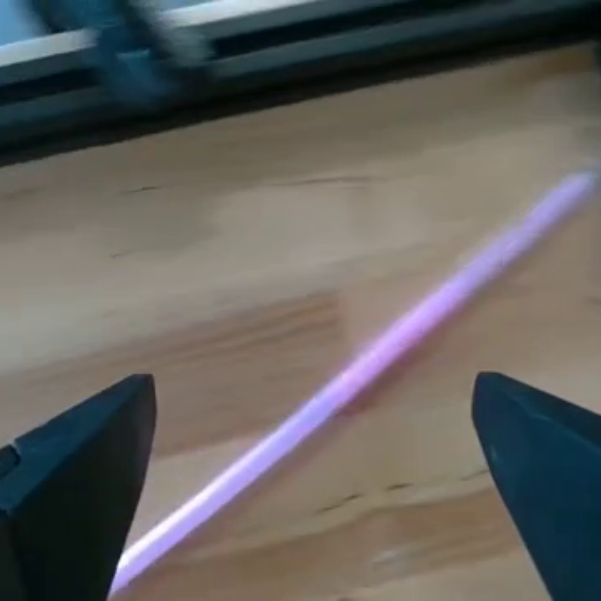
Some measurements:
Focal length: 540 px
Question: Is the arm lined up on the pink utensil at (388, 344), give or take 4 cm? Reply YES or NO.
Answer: YES

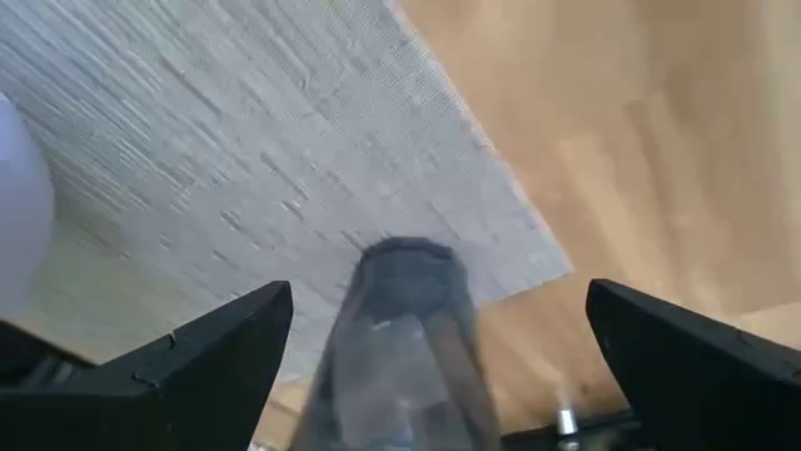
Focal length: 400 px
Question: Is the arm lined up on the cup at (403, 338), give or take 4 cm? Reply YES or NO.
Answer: NO

